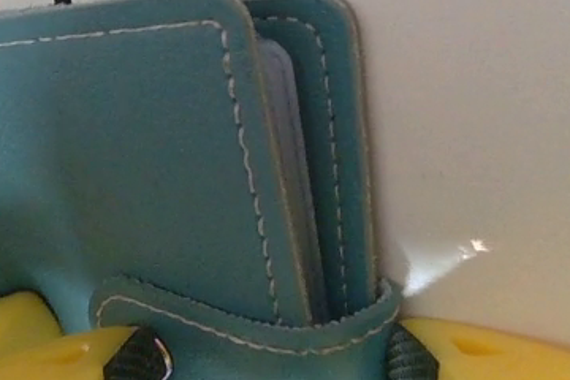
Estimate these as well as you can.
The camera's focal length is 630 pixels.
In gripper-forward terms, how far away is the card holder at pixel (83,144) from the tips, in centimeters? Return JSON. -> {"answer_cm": 0.8}
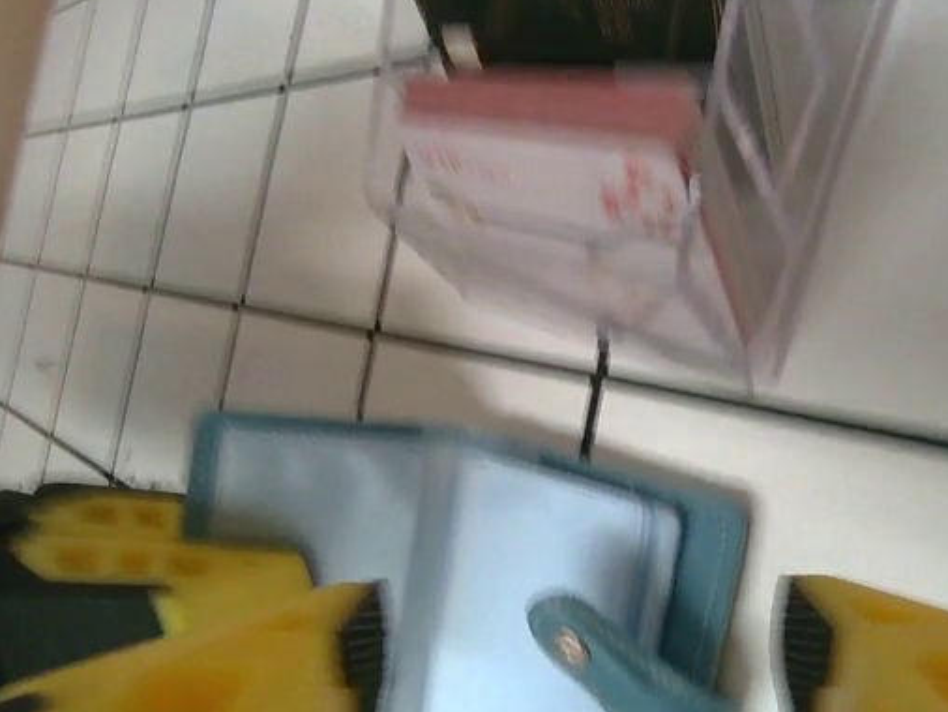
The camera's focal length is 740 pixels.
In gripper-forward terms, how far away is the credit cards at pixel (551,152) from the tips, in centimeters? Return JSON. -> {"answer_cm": 8.2}
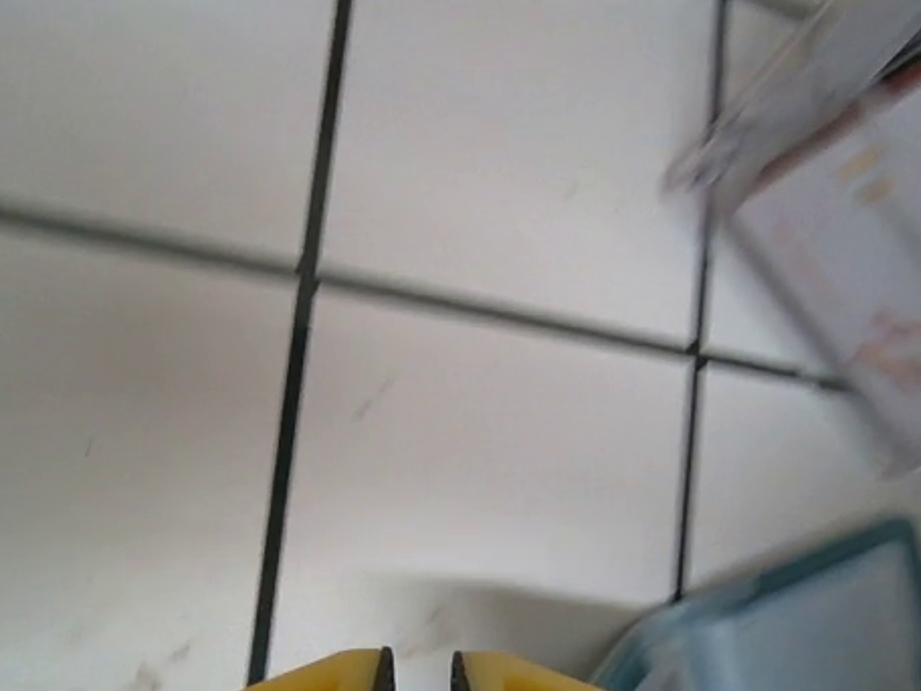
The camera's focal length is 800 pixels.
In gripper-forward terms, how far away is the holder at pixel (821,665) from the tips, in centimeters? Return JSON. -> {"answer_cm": 8.3}
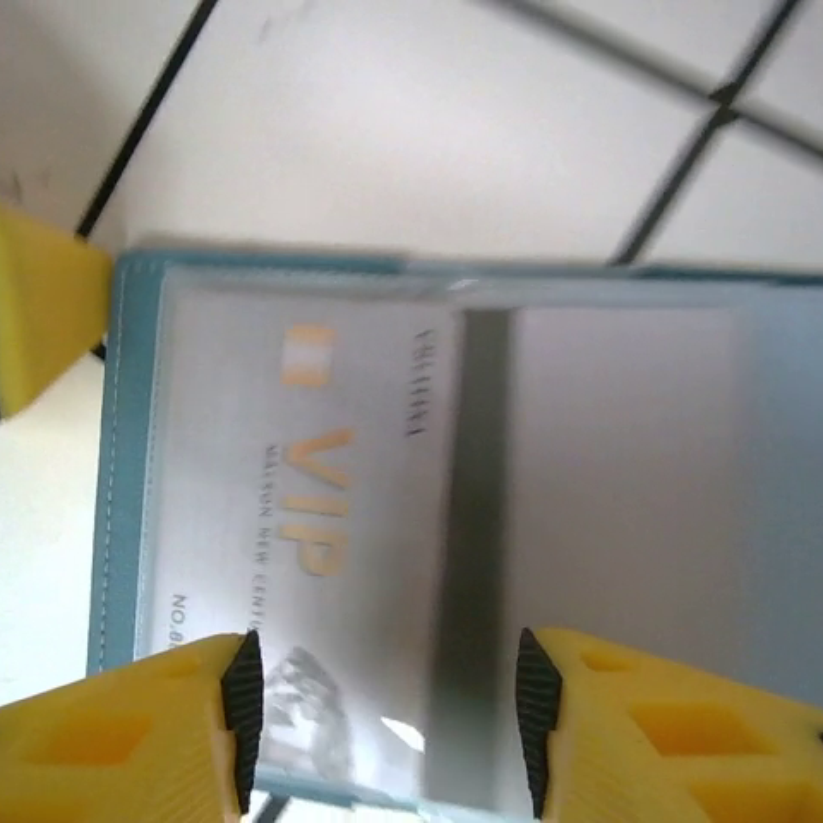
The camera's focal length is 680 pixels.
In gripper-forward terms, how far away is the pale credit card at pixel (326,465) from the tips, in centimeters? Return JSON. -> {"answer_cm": 4.7}
